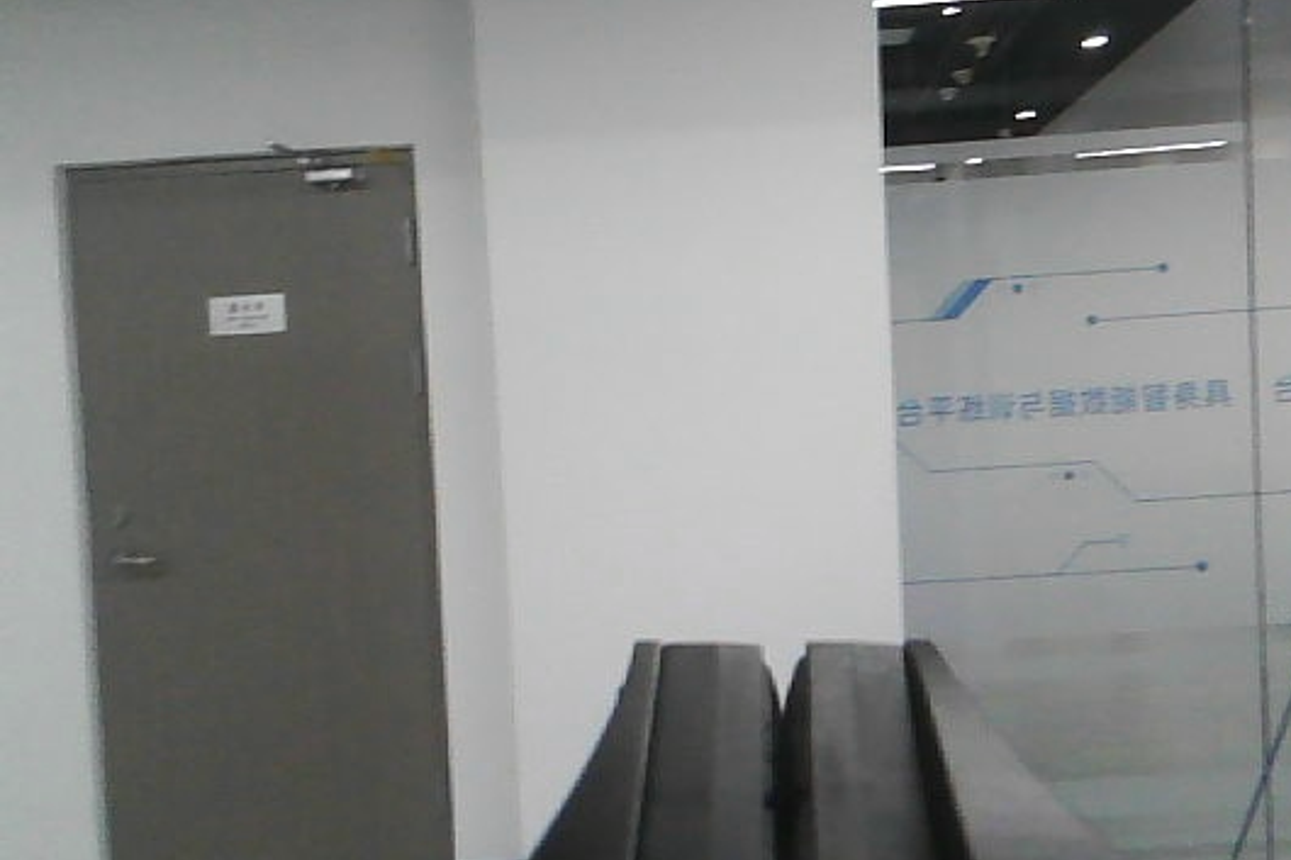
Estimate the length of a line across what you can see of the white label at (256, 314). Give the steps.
Physical size ≈ 22.5 cm
Edge pixels: (208, 314), (286, 314)
Apparent size = 286 - 208 = 78 px
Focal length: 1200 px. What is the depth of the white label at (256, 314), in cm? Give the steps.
Distance from the camera = focal length × physical size / apparent size = 1200 × 22.5 / 78 = 346.2 cm
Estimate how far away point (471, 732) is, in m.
3.52
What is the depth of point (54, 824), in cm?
353.7
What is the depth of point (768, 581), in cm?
325.2
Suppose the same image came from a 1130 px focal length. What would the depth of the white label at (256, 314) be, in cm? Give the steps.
Distance from the camera = focal length × physical size / apparent size = 1130 × 22.5 / 78 = 326.0 cm
